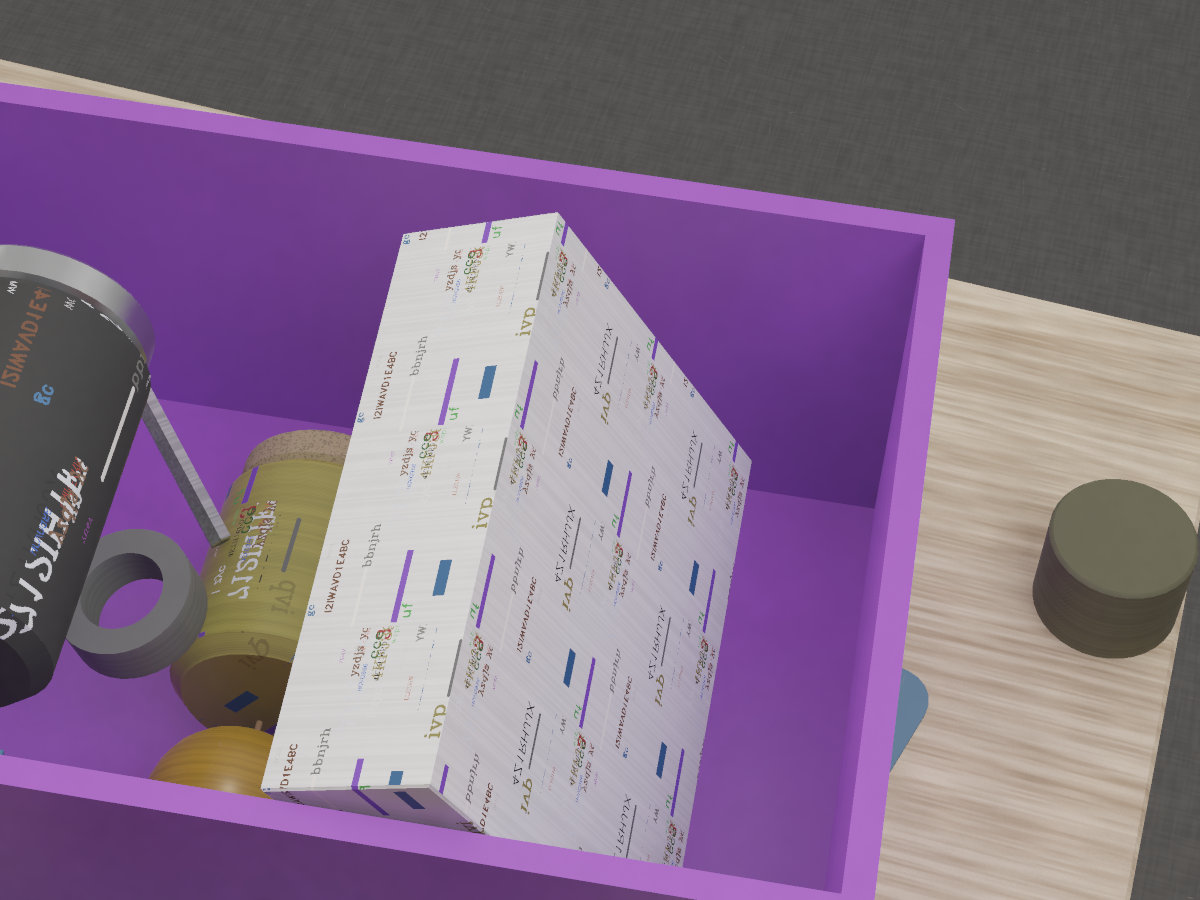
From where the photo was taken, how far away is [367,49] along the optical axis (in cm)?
214.4

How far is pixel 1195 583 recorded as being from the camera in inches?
72.12

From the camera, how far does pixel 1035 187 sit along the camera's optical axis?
2.069m

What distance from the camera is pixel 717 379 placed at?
3.460 feet

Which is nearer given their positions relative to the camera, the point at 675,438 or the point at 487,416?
the point at 487,416

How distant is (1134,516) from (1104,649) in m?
0.055

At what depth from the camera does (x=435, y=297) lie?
2.923 feet

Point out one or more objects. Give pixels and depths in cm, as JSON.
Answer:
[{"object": "cylinder", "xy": [1114, 568], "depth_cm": 103.6}]

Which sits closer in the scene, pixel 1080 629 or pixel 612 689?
pixel 612 689

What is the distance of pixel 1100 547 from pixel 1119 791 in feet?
0.316

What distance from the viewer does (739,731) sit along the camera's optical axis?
40.59 inches

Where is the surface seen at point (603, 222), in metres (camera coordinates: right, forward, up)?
(0.001, 0.995, 0.086)

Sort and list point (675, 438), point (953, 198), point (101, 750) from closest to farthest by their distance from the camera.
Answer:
point (675, 438), point (101, 750), point (953, 198)

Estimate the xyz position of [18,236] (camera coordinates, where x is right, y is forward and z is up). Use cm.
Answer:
(-23.5, 106.0, 8.6)

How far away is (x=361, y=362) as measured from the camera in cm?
108.5

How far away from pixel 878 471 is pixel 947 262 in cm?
14.3

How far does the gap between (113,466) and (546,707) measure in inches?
6.99

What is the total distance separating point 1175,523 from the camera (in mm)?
1051
